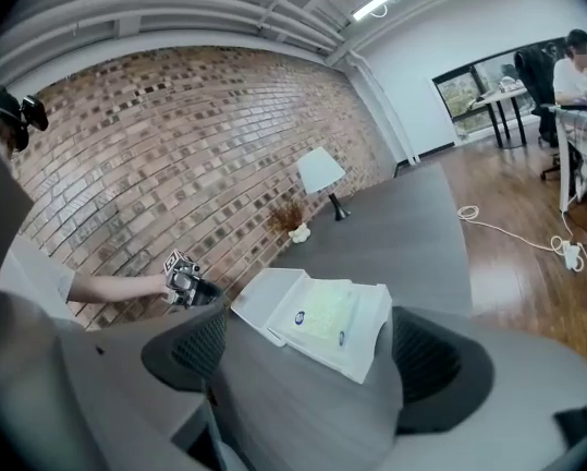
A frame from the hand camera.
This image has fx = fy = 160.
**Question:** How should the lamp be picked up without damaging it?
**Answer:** Grip it by its dark stem or base rather than the shade, and lift it gently upright.

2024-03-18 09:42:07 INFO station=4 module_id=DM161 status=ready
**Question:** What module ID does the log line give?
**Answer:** The module ID in the log line is DM161.

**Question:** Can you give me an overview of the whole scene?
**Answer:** The view is tilted and shows a long grey table against a brick wall, with an open white box, a lamp and a small white vase of dried plants on it. A person's arm reaches in from the left holding a device. On the right there is a wooden floor with a white cable, and someone sits at a desk near a window.

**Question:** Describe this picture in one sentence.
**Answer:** A wrist or gripper camera looks along a grey table holding an open white box and a lamp, beside a brick wall in an office-like room.

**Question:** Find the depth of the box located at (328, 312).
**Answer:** About 276 mm

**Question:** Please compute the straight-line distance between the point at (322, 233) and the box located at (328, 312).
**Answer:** About 568 mm

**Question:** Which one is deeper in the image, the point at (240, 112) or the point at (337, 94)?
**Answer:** The point at (337, 94)

